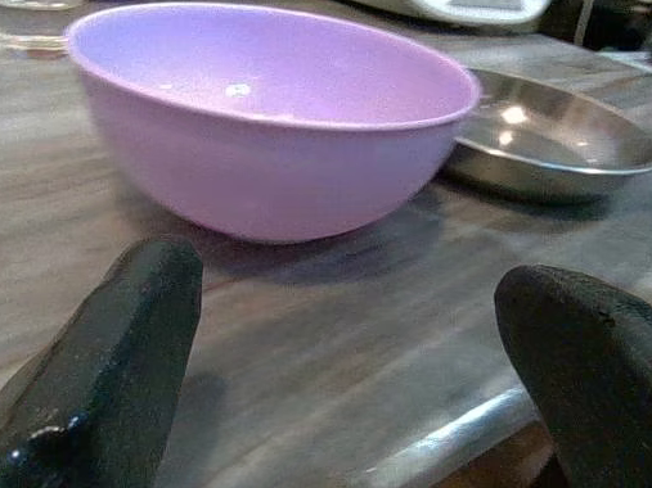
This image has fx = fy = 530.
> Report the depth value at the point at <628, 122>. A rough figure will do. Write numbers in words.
twelve inches
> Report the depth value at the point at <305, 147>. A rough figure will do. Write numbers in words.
five inches
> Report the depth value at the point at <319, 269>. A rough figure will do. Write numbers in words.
seven inches
